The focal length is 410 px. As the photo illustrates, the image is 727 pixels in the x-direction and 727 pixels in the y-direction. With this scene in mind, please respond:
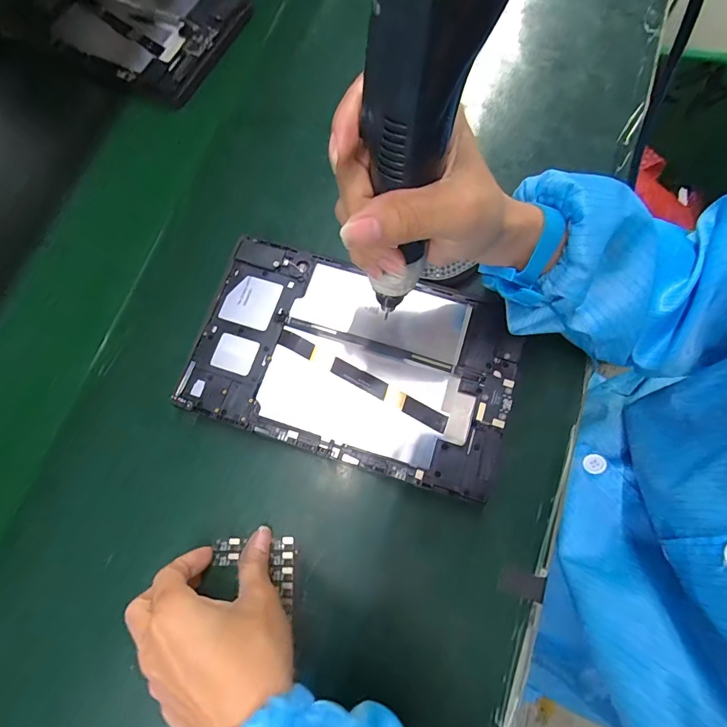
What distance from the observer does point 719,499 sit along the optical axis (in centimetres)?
24.1

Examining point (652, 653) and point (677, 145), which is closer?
point (652, 653)

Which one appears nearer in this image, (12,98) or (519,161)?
(519,161)

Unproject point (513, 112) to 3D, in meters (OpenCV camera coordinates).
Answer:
(0.147, -0.246, 0.400)

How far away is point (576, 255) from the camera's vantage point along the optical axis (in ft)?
0.792

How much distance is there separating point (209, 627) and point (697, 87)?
2.786 ft

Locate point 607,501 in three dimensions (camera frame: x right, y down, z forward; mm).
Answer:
(219, 123, 366)

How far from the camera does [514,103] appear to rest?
1.307ft

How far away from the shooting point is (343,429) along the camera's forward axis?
0.304 metres

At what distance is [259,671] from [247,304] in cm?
24.1

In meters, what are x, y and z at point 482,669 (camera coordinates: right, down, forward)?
(0.082, 0.210, 0.281)

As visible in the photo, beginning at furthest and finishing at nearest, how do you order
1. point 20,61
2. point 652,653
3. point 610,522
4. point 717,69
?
point 20,61 > point 717,69 > point 610,522 > point 652,653

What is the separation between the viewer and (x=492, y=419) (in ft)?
0.980

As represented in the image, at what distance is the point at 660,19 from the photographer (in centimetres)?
40.8

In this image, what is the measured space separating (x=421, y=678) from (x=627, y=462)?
0.267 metres

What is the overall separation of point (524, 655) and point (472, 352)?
0.214 meters

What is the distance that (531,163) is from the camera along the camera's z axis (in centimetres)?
39.2

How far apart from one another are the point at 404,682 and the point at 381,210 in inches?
11.91

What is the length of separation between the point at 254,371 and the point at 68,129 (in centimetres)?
74.3

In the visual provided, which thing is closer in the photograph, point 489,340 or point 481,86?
point 489,340

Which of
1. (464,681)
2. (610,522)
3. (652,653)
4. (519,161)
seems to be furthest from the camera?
(519,161)

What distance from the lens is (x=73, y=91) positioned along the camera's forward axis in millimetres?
692

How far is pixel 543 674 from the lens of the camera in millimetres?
393
